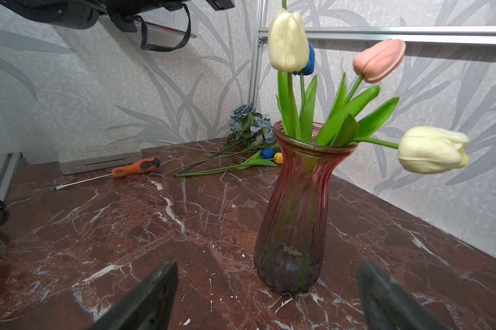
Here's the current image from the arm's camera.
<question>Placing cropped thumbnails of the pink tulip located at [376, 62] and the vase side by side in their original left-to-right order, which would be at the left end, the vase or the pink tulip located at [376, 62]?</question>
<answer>the vase</answer>
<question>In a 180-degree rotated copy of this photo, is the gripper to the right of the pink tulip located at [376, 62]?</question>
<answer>yes</answer>
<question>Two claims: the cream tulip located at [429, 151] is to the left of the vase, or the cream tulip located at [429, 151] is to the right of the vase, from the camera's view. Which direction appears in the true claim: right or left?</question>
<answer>right</answer>
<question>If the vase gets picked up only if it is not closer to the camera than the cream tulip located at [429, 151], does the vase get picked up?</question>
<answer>yes</answer>
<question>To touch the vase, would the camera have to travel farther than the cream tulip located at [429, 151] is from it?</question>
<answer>yes</answer>
